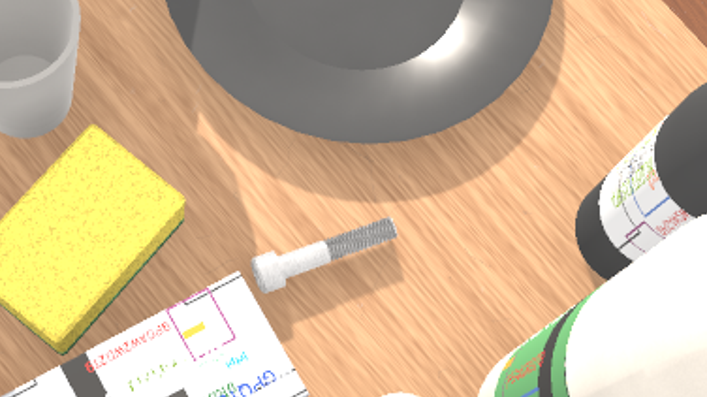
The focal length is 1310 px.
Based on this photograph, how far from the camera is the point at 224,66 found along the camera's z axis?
2.192 ft

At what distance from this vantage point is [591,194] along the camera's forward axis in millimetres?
670

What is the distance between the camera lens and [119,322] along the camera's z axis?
63.6 centimetres

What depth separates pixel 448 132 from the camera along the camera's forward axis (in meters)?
0.69

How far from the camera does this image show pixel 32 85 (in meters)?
0.57

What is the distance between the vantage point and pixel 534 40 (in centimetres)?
69.5

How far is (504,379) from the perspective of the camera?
1.962ft

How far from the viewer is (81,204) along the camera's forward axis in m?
0.61
